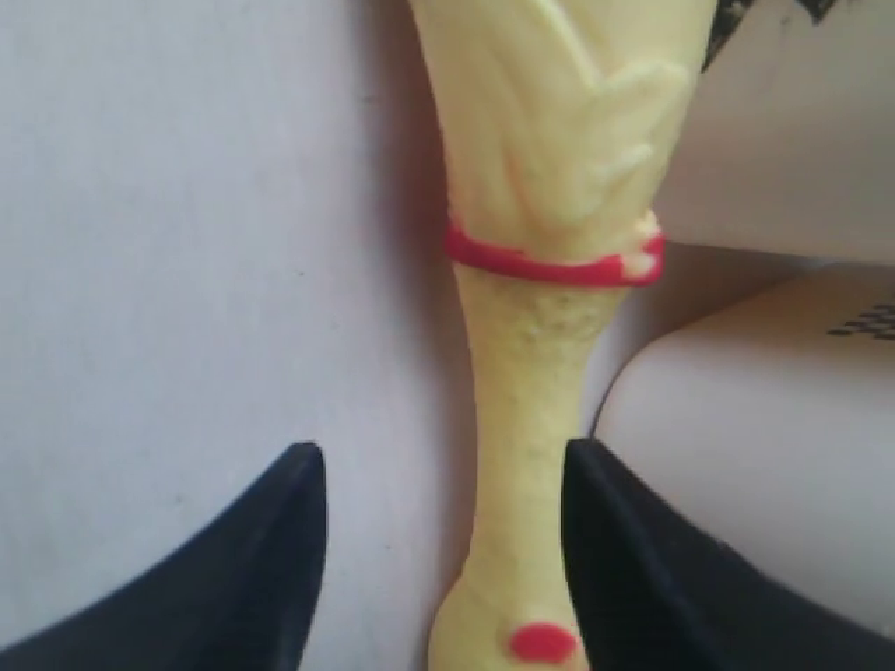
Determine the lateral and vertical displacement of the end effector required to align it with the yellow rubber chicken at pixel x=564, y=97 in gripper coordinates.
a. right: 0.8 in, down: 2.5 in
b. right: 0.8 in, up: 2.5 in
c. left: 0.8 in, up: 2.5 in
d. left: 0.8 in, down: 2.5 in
b
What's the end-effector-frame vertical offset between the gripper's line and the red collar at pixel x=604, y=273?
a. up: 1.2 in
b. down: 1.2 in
a
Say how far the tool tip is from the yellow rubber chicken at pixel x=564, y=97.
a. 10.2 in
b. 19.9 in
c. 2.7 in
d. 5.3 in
c
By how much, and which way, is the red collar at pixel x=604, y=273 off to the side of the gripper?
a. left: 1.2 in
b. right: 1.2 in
b
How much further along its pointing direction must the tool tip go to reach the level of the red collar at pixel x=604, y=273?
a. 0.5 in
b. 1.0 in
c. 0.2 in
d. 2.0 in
b
